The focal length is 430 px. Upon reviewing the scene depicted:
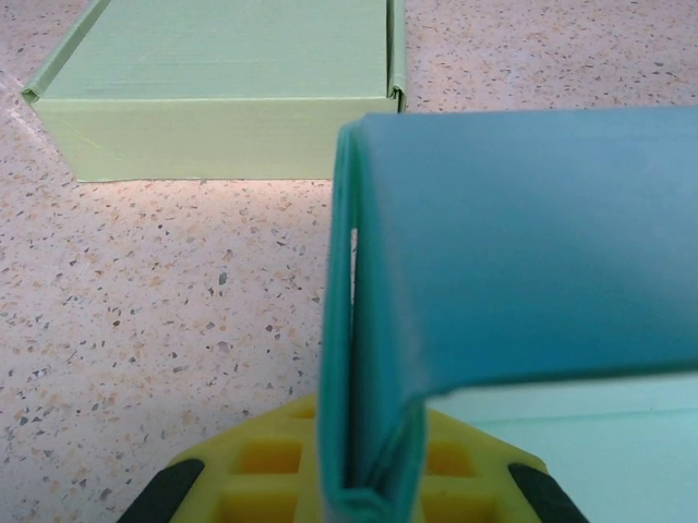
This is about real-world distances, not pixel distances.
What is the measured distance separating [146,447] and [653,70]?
0.974 feet

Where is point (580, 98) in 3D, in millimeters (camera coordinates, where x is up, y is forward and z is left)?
(84, 218, -120)

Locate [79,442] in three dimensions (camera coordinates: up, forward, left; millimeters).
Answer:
(-57, 132, 85)

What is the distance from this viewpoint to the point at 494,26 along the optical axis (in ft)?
0.850

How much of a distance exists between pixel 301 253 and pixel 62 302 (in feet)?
0.306

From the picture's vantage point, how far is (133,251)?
17.4cm

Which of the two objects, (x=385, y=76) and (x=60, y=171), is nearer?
(x=385, y=76)

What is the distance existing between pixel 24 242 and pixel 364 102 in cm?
15.4

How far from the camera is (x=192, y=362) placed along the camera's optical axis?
0.479ft

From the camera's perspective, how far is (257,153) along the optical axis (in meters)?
0.182

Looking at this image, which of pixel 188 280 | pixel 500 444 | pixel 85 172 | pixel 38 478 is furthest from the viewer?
pixel 85 172

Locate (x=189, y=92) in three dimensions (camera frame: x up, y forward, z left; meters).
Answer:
(0.067, 0.167, 0.063)

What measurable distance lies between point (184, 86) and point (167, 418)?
0.125m

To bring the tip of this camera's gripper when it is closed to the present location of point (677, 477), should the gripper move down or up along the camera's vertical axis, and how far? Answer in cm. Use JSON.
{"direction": "down", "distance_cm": 2.7}

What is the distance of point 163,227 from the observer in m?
0.180

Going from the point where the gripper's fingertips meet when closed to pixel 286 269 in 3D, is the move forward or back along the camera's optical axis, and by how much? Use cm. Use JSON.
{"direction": "forward", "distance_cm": 7.3}

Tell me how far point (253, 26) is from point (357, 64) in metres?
0.057

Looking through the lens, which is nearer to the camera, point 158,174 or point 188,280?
point 188,280

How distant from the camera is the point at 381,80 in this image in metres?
0.166

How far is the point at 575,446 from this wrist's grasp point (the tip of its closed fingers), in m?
0.075

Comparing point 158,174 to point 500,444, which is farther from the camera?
point 158,174

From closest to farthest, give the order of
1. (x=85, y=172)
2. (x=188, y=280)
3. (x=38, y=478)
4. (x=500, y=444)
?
(x=500, y=444)
(x=38, y=478)
(x=188, y=280)
(x=85, y=172)

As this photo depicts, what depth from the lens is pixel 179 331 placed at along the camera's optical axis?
0.153m

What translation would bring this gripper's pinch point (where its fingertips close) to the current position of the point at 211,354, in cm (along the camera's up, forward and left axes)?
(0.2, 5.4, 4.9)

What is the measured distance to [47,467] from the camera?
12.9cm

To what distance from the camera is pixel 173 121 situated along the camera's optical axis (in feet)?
0.561
